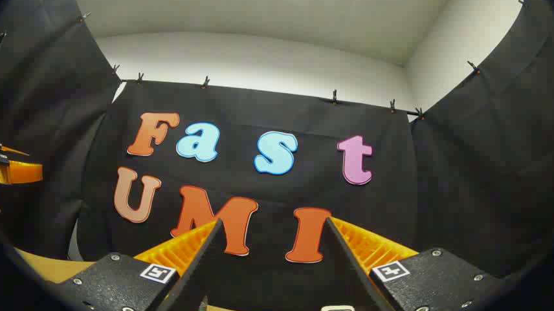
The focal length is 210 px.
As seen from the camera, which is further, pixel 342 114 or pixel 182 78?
pixel 182 78

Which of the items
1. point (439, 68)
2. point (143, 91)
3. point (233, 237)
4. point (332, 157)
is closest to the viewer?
point (233, 237)

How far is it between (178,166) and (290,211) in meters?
0.532

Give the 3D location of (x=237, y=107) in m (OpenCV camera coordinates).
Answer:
(-0.195, -0.266, 0.989)

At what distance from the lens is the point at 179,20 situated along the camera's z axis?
169.9 cm

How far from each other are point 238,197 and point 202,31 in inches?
88.03

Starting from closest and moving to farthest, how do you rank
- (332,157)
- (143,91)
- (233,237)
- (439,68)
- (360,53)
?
1. (233,237)
2. (332,157)
3. (143,91)
4. (439,68)
5. (360,53)

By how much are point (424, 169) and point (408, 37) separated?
1826mm

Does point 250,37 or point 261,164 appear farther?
point 250,37

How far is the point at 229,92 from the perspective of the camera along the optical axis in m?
1.037

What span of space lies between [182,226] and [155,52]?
2.107 meters

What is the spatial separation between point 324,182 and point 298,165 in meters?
0.136

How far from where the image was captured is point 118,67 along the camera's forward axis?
0.971m

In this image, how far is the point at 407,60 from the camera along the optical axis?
1.911 metres

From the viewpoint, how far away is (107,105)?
3.076 ft

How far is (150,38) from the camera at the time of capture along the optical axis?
5.912 feet

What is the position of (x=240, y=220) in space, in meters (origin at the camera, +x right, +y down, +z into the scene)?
(-0.145, 0.303, 0.796)

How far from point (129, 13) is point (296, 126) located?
8.660 ft

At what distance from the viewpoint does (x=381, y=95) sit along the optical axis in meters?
1.796

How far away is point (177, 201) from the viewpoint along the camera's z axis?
809mm

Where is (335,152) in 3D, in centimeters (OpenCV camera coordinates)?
(26.3, -1.2, 90.8)

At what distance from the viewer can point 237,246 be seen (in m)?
0.763

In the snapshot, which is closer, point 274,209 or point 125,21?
point 274,209
